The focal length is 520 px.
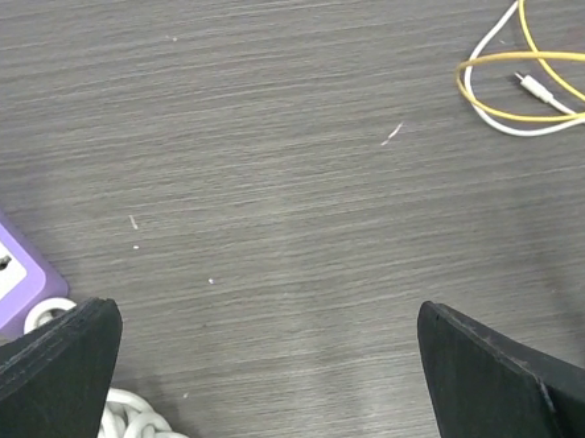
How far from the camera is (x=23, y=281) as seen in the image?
0.985 feet

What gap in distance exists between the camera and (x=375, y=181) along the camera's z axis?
354 mm

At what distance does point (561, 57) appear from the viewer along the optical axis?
0.381 metres

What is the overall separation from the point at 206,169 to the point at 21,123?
0.140m

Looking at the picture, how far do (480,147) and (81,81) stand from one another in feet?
0.946

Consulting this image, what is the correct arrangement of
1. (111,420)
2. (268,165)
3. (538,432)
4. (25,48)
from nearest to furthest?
(538,432) → (111,420) → (268,165) → (25,48)

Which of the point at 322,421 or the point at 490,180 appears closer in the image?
the point at 322,421

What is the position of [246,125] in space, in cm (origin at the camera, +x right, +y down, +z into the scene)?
(-3.3, -6.5, 36.8)

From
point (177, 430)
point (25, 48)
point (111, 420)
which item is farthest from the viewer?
point (25, 48)

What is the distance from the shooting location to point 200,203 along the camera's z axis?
0.349 metres

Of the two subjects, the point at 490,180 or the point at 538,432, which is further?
the point at 490,180

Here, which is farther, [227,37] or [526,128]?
[227,37]

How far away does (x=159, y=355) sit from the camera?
31.7cm

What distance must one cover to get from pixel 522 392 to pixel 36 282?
0.285 m

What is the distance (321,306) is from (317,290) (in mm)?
10

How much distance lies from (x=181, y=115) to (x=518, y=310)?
0.261 m

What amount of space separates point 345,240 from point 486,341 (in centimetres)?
23.2

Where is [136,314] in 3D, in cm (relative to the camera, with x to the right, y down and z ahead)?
(-9.9, 6.1, 32.5)

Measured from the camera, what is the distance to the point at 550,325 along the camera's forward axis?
1.058ft

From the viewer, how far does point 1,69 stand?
38.4 centimetres

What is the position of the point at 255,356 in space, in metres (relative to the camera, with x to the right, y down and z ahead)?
(-0.023, 0.086, 0.317)

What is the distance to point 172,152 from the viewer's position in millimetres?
362

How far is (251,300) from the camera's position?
328 millimetres
